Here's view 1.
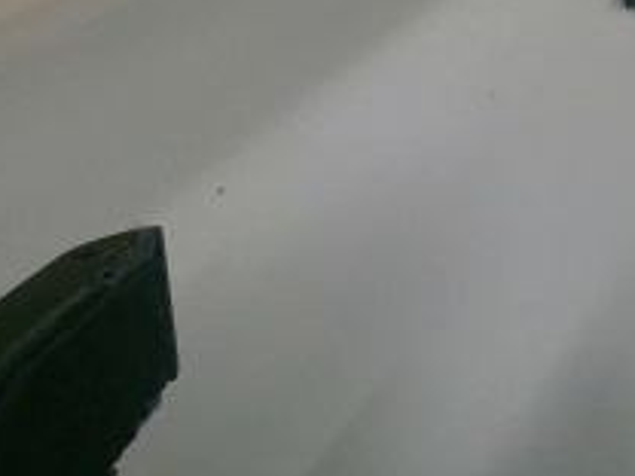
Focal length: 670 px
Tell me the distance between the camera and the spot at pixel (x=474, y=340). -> About 14.7 centimetres.
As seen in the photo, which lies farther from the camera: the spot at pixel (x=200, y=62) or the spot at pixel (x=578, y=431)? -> The spot at pixel (x=200, y=62).
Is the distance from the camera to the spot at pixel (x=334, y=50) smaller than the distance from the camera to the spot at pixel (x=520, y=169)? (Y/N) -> N.
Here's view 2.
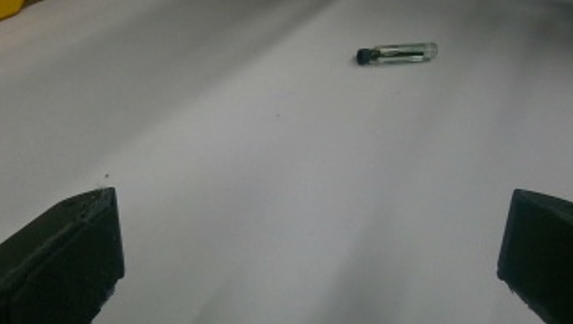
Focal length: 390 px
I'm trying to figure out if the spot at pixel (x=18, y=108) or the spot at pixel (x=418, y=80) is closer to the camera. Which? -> The spot at pixel (x=18, y=108).
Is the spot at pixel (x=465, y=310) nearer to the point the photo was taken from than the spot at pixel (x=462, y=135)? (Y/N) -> Y.
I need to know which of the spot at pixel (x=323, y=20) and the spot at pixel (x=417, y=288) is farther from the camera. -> The spot at pixel (x=323, y=20).
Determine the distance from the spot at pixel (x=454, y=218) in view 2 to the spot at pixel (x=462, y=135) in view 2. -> About 5.5 centimetres.
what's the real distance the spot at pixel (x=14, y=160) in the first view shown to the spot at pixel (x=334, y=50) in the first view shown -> About 9.2 centimetres.
